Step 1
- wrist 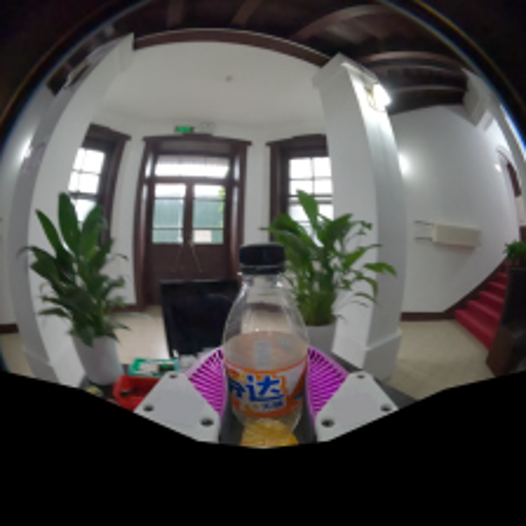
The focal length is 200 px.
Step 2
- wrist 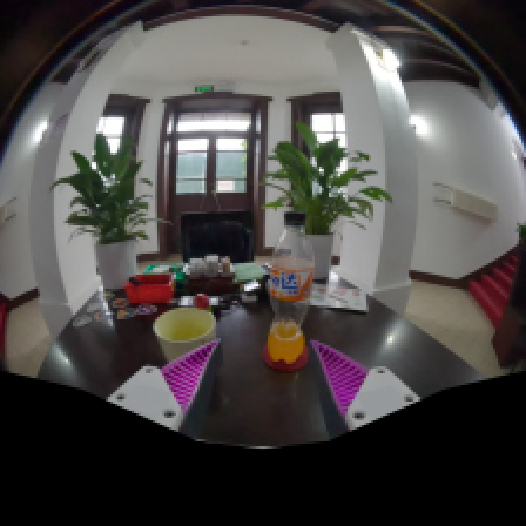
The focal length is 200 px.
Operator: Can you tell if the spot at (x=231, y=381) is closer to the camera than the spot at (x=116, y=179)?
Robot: yes
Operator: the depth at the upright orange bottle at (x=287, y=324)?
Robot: 30 cm, roughly.
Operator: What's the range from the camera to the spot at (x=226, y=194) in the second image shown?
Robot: Roughly 358 cm from the viewpoint.
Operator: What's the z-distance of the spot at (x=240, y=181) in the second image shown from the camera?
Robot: Looks like 358 cm.
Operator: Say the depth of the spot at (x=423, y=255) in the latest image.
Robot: 237 cm.
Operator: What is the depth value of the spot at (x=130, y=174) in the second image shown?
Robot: The depth is 49 cm.
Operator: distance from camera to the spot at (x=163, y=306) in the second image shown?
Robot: It's 49 cm away.
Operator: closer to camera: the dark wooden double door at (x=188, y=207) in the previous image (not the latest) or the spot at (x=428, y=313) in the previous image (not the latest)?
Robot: It's the spot at (x=428, y=313) in the previous image (not the latest).
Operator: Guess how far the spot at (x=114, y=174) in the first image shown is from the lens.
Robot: 250 cm or so.
